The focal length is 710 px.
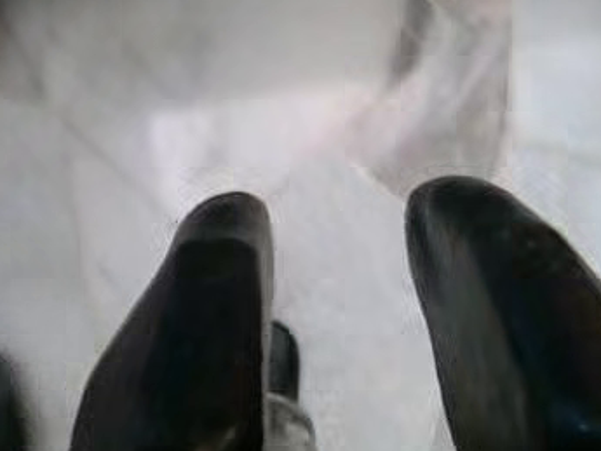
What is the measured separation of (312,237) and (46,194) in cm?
25.9

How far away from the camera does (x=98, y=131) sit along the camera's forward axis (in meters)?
0.672

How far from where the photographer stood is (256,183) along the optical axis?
671 mm

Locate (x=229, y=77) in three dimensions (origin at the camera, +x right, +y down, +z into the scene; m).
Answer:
(-0.071, -0.146, 0.689)

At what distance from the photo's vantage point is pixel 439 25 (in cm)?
69.2

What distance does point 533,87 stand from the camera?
68.5cm

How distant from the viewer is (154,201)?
66.7 cm

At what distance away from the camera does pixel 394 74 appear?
0.685 meters

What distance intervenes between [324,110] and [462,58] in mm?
141

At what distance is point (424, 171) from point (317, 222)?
11.0 centimetres

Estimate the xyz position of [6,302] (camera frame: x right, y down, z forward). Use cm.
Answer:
(-28.1, 7.3, 65.8)

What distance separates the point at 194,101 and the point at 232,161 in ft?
0.234

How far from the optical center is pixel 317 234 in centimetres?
67.0

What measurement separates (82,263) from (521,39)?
47.1 cm

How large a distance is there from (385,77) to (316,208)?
14.3cm

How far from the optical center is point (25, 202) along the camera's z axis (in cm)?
66.1

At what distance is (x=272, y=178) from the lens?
2.206 feet

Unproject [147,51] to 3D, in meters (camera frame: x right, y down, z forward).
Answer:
(-0.154, -0.176, 0.694)
